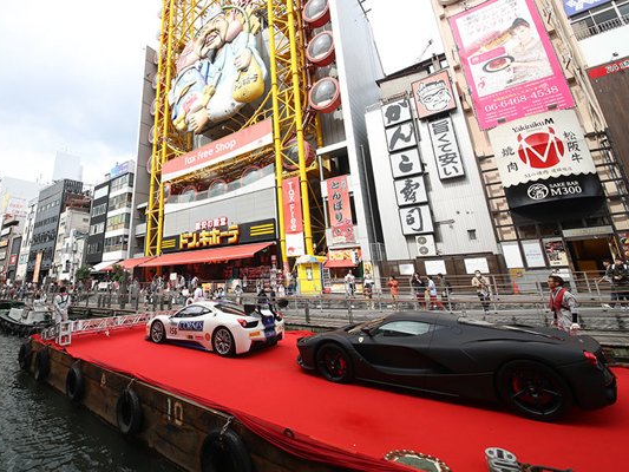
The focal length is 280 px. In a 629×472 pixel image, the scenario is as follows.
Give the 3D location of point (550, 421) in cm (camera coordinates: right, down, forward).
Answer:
(258, 204, 321)

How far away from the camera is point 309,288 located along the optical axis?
16876 mm

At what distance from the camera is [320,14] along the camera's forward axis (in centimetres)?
2487

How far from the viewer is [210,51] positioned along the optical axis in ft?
98.9

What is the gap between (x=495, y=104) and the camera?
16.3 metres

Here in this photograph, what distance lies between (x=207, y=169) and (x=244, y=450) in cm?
2859

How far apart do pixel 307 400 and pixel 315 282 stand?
12517 mm

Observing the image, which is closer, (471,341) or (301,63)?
(471,341)

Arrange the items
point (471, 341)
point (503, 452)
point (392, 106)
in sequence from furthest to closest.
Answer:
point (392, 106) > point (471, 341) > point (503, 452)

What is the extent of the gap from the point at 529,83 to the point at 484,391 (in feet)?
60.2

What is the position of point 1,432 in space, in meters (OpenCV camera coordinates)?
(-6.00, 3.77, 5.16)

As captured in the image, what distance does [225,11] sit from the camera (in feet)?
103

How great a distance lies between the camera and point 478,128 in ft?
56.6

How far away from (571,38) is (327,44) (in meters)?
16.3

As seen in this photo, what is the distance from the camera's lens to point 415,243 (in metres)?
17.9

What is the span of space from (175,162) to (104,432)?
97.7 ft

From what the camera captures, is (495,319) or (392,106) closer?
(495,319)

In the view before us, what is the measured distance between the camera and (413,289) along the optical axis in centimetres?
1246

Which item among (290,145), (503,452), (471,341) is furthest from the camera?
(290,145)

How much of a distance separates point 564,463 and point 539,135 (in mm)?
16657

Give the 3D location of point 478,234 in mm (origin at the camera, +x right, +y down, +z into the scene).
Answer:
(9356, -103, 16599)

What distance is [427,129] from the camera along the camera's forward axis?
18463 millimetres

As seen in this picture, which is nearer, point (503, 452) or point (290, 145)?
point (503, 452)
